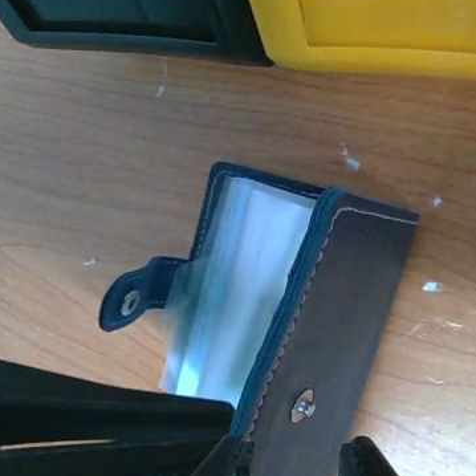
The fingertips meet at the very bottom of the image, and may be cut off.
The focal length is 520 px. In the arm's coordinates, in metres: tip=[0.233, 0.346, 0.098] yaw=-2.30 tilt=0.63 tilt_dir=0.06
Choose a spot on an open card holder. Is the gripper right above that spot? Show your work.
Open card holder: at (326, 283)
Where the gripper would land: (424, 365)
Error right in the picture ≈ -0.010 m
Error up in the picture ≈ 0.030 m
Picture right, in the arm's axes = (cos(yaw), sin(yaw)) = (cos(-2.30), sin(-2.30)) = (-0.666, -0.746)
Picture up, in the arm's axes = (-sin(yaw), cos(yaw)) = (0.746, -0.666)
Move = error right × picture right + error up × picture up = -0.010 × (-0.666, -0.746) + 0.030 × (0.746, -0.666) = (0.029, -0.013) m
Target = tip + move = (0.233, 0.346) + (0.029, -0.013) = (0.262, 0.333) m
Length of the move = √(0.029² + (-0.013)²) = 0.032 m
Lined up (within 0.02 m)? 0.032 ≥ 0.02, so no
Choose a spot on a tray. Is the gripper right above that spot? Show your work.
Tray: at (467, 25)
Where the gripper would land: (424, 365)
Error right in the picture ≈ 0.021 m
Error up in the picture ≈ 0.090 m
Picture right, in the arm's axes = (cos(yaw), sin(yaw)) = (cos(-2.30), sin(-2.30)) = (-0.666, -0.746)
Picture up, in the arm's axes = (-sin(yaw), cos(yaw)) = (0.746, -0.666)
Move = error right × picture right + error up × picture up = 0.021 × (-0.666, -0.746) + 0.090 × (0.746, -0.666) = (0.053, -0.076) m
Target = tip + move = (0.233, 0.346) + (0.053, -0.076) = (0.286, 0.270) m
Length of the move = √(0.053² + (-0.076)²) = 0.093 m
Lined up (within 0.02 m)? 0.093 ≥ 0.02, so no
